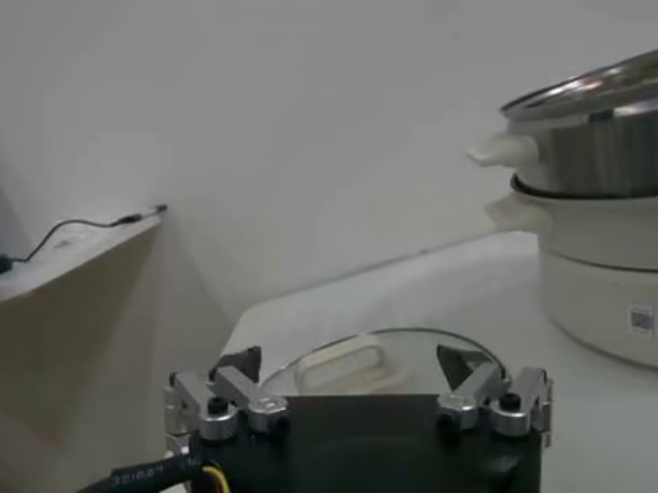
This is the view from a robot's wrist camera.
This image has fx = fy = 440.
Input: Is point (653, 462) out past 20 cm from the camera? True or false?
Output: True
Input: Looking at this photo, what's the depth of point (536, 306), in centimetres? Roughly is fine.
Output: 49 cm
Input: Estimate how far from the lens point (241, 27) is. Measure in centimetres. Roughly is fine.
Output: 68 cm
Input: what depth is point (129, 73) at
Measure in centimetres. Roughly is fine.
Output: 71 cm
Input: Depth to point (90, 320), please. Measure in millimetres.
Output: 844 mm
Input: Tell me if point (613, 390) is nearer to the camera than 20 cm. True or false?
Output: False
